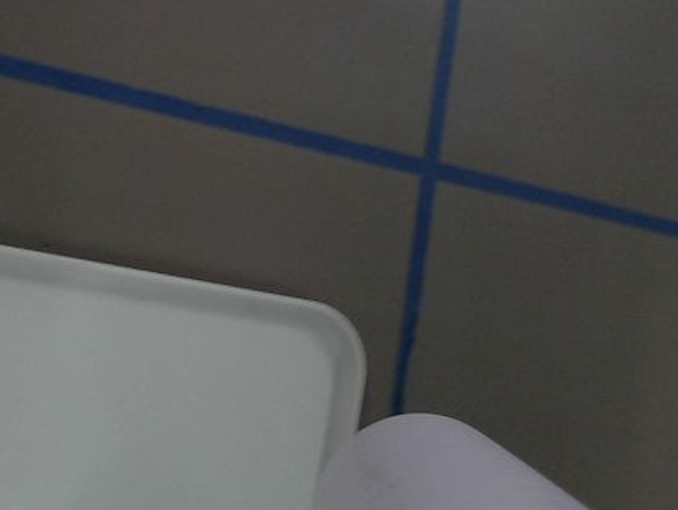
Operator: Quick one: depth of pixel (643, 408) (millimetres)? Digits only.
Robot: 478
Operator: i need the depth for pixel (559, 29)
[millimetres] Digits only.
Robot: 472
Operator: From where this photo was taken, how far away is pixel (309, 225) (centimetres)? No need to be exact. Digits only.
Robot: 39
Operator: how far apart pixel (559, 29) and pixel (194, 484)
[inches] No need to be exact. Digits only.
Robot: 13
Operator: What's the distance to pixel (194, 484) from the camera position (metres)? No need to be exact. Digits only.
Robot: 0.35
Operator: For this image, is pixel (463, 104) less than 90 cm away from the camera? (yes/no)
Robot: Yes
